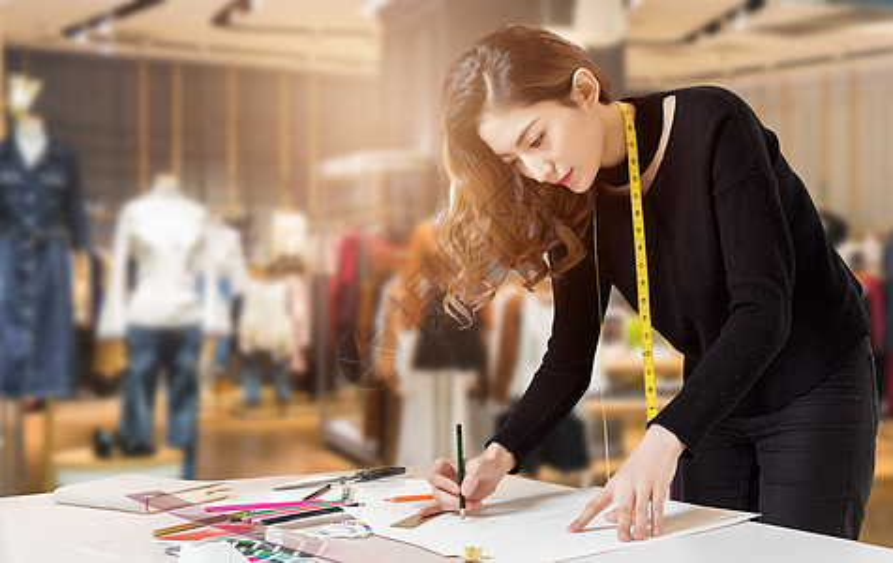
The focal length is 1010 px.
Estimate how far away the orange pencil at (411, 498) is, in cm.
149.9
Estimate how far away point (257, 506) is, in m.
1.416
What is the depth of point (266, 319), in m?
4.375
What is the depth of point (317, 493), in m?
1.514
